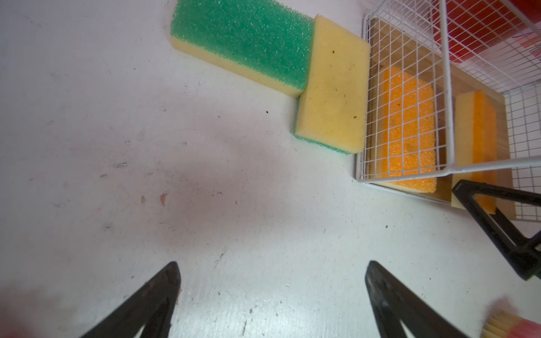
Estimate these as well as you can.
> What's the offset between my fingertips and the yellow sponge near (333,84), per axis of my own frame? In centimetres, please.
6.1 centimetres to the right, 7.1 centimetres up, 13.2 centimetres forward
